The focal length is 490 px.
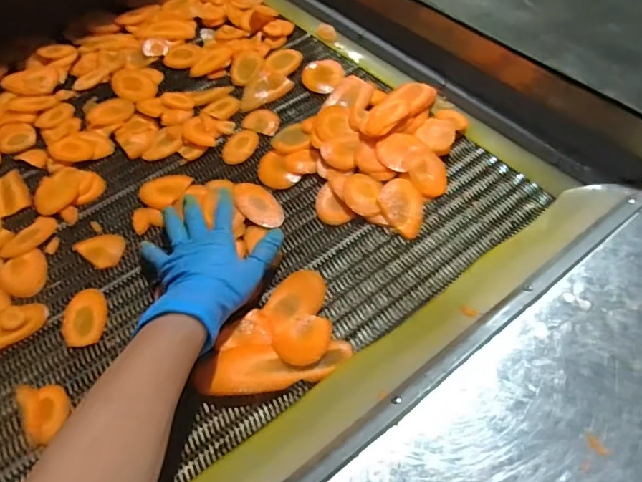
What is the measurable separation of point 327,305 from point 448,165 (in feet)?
0.771

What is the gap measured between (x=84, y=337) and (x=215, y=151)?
0.273 metres

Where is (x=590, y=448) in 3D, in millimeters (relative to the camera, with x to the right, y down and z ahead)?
(196, 151, 353)

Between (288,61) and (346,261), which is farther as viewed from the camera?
(288,61)

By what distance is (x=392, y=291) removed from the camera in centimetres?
50.4

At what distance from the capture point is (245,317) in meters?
0.471

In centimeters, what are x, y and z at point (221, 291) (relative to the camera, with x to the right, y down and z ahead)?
(-8.8, 4.4, 43.2)

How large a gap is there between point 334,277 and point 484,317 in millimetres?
158

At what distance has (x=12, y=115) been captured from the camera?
0.692 metres

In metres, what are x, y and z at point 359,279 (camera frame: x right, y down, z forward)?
(0.041, 0.041, 0.513)

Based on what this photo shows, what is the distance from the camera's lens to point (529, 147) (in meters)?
0.584

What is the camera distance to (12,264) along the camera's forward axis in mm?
539

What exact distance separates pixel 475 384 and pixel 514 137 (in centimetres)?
34.1

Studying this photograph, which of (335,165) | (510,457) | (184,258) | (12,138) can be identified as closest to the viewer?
(510,457)

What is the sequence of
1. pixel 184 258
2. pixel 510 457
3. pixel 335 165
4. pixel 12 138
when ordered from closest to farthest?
pixel 510 457 → pixel 184 258 → pixel 335 165 → pixel 12 138

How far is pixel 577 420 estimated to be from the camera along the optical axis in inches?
14.43

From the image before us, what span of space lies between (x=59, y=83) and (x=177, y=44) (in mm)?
185

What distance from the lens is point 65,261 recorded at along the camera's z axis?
0.540m

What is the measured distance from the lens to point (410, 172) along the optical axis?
0.568 m

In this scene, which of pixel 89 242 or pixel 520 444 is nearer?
pixel 520 444

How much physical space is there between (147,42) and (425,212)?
534 millimetres

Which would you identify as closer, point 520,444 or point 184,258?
point 520,444

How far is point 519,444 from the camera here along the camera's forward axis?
0.358 m
